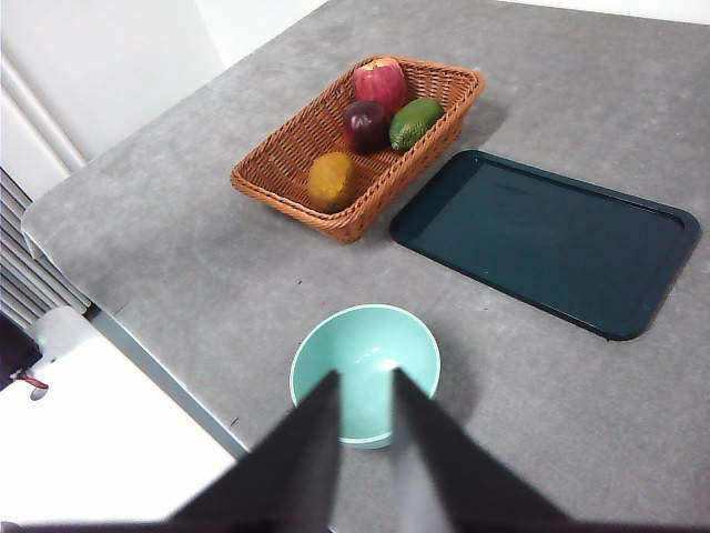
Depth-wise, of the red apple located at (x=379, y=80) and the plate located at (x=549, y=239), the nearer is the plate.
The distance separating the golden fruit located at (x=333, y=178) and the red apple located at (x=379, y=80) is roughly 0.160 m.
The longest visible dimension of the plate located at (x=549, y=239) is 0.271 m.
